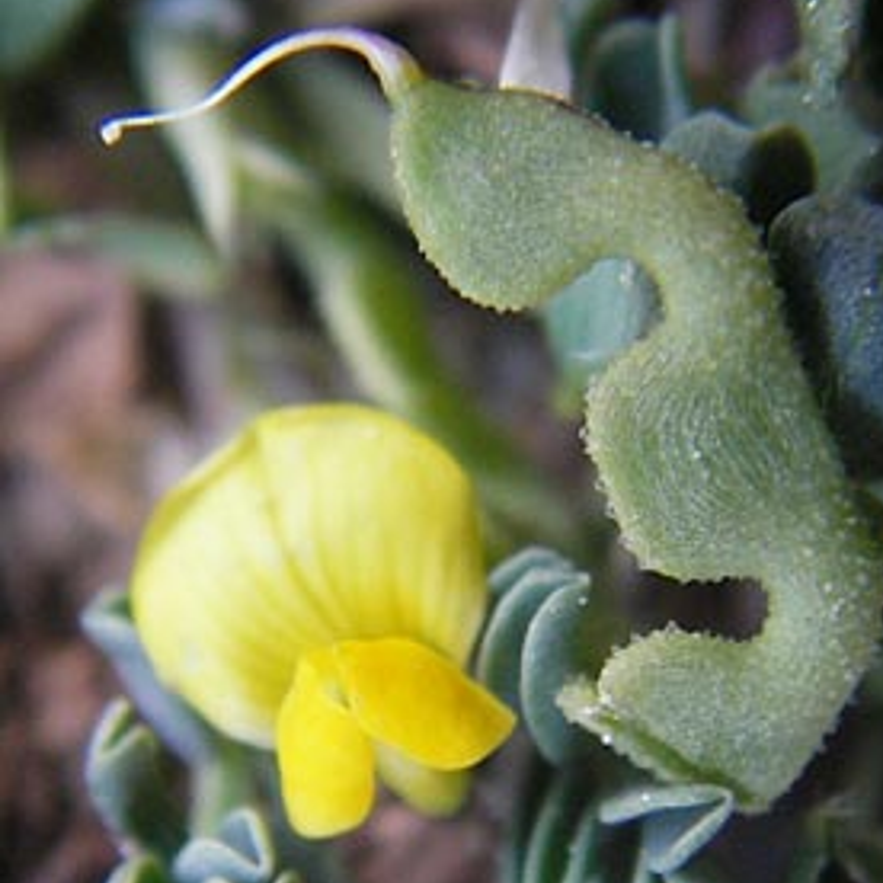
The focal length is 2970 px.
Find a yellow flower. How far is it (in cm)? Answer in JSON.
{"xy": [327, 609], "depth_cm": 5.5}
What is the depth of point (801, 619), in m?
0.051
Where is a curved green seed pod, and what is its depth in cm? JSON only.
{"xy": [651, 411], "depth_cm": 5.1}
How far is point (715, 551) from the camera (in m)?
0.051
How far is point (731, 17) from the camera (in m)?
0.075
